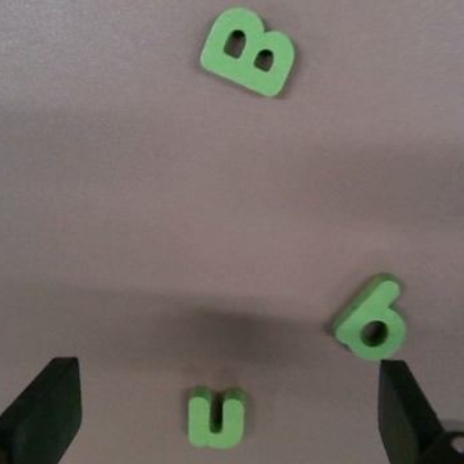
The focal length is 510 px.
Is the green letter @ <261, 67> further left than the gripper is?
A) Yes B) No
B)
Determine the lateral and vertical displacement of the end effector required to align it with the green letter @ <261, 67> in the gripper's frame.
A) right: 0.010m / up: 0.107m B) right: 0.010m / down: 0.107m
A)
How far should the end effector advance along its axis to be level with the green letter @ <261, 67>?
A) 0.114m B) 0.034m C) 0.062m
B)
